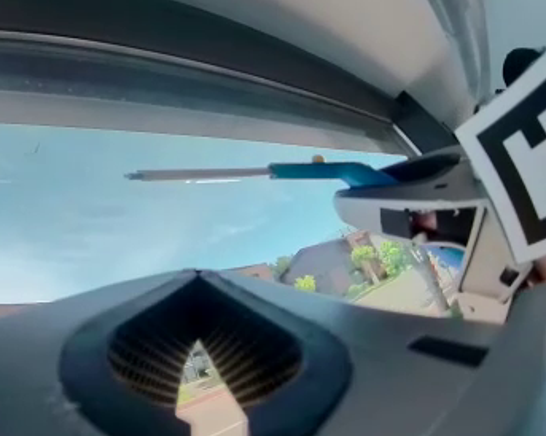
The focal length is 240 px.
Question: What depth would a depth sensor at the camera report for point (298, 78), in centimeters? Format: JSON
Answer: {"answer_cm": 45.7}

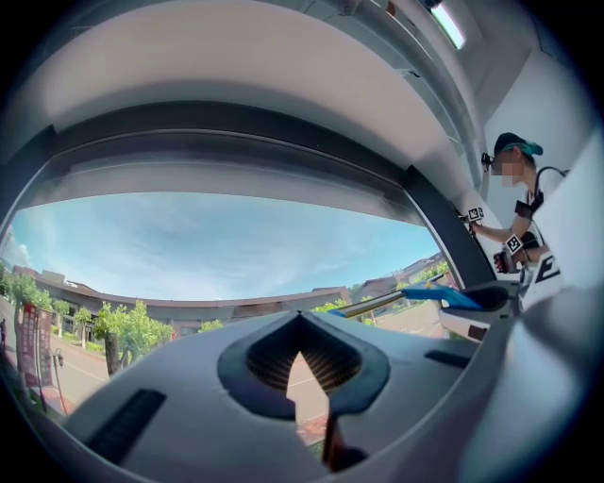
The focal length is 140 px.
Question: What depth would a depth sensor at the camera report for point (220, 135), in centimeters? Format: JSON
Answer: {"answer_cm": 30.7}

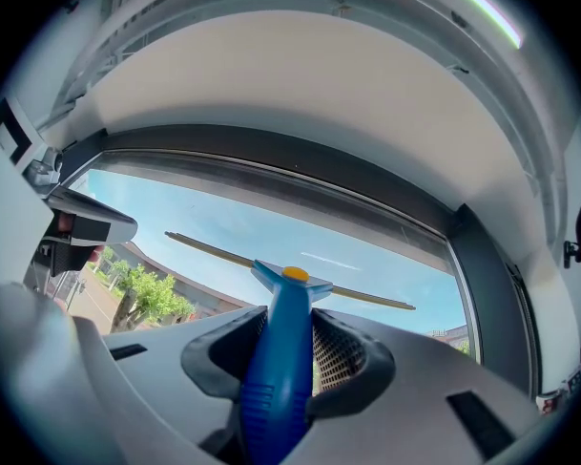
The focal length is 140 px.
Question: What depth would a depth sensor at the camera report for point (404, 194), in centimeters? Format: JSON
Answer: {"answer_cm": 31.9}

